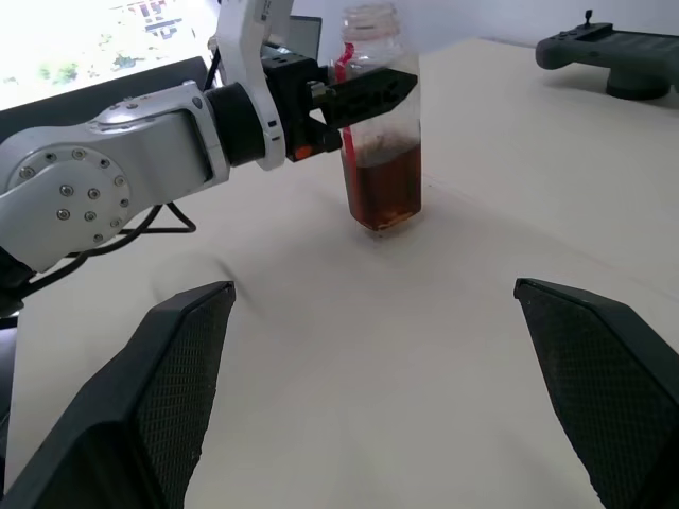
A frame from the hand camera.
[request] Which would the camera see as farther away: the spot at (219,144) or the spot at (414,278)?
[reply] the spot at (414,278)
[request] Which would the camera see as farther away: the spot at (172,100) or the spot at (577,363)?
[reply] the spot at (172,100)
[request] Which would the camera see as farther away: the spot at (517,284) or the spot at (167,426)?
[reply] the spot at (517,284)
[request] How far does the spot at (255,51) lie from the point of view of this shot (m)?
[reply] 0.223 metres
